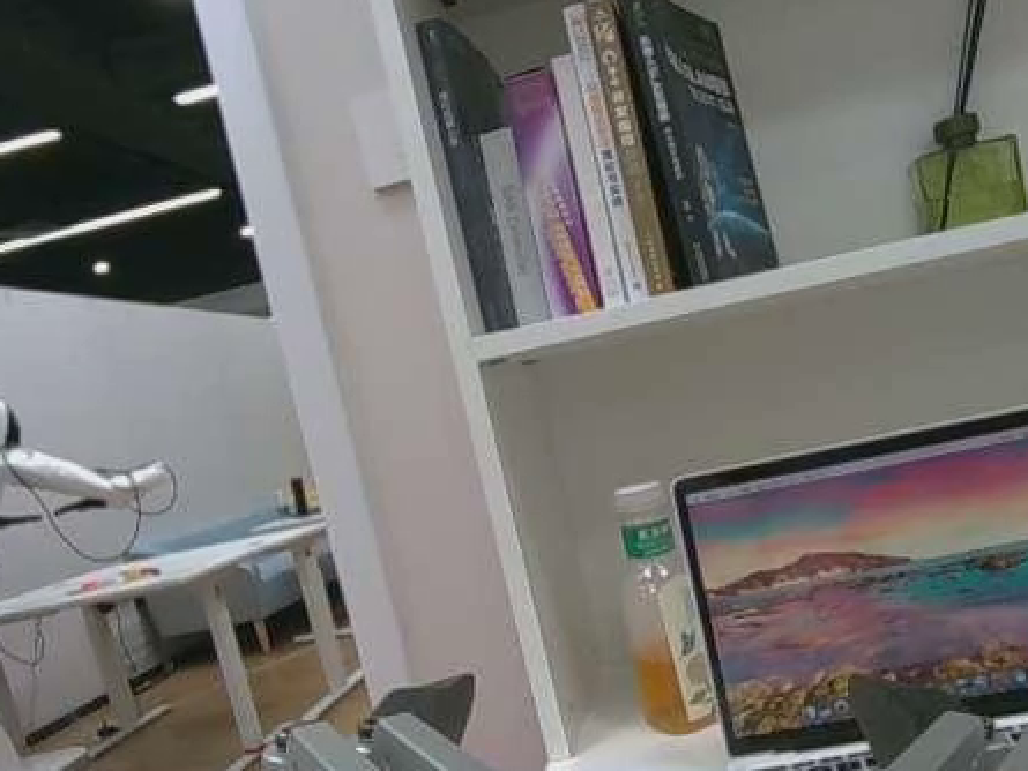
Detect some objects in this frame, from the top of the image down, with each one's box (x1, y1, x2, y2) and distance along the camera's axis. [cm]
- book: [564, 0, 651, 302], 68.0 cm
- book: [416, 18, 517, 332], 72.5 cm
- book: [547, 55, 628, 307], 68.3 cm
- book: [506, 69, 601, 316], 72.2 cm
- book: [478, 127, 550, 325], 73.1 cm
- blue sofa: [134, 508, 335, 651], 483.4 cm

